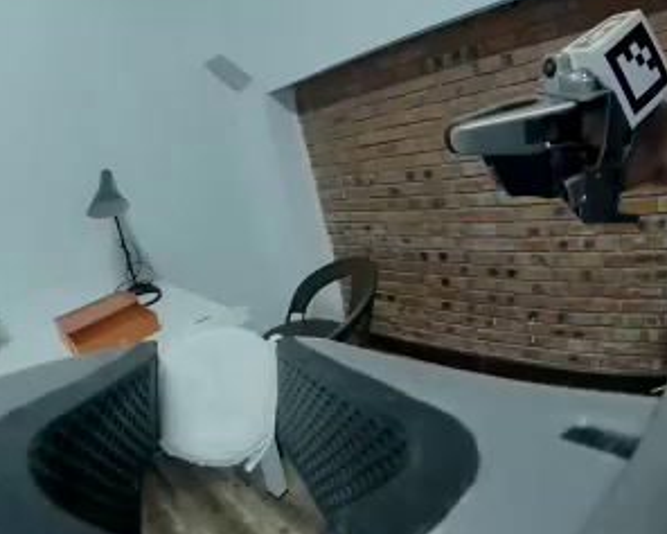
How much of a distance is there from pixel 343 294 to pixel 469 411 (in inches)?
74.97

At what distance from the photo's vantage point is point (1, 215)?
76.2 centimetres

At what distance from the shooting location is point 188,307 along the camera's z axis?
1.02 m

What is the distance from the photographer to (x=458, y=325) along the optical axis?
163.6cm

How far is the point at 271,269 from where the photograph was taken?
5.901 ft

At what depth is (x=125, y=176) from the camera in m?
1.11

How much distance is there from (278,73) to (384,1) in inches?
22.62

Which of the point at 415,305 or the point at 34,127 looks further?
the point at 415,305

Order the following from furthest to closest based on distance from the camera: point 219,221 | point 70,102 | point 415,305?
point 415,305 > point 219,221 > point 70,102

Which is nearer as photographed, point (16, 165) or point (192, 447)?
point (192, 447)

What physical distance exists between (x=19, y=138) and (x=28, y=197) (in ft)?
0.71

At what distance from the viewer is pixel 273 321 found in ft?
6.10

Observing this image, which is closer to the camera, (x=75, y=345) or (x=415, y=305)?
(x=75, y=345)

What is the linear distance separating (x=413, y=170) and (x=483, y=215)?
1.070 feet

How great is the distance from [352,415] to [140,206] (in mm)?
1353

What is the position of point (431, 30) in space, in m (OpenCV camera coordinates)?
(0.421, -0.830, 1.110)

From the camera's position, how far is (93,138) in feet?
3.21

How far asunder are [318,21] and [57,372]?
1474 mm

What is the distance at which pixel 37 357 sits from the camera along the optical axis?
770mm

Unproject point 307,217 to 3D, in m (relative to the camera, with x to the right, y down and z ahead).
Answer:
(-0.124, -0.246, 1.733)

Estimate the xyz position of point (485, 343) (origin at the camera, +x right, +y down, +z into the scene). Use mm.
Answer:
(674, 347, 1593)

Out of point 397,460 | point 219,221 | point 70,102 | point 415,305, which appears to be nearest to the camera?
point 397,460

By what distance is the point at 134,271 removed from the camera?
3.892 feet
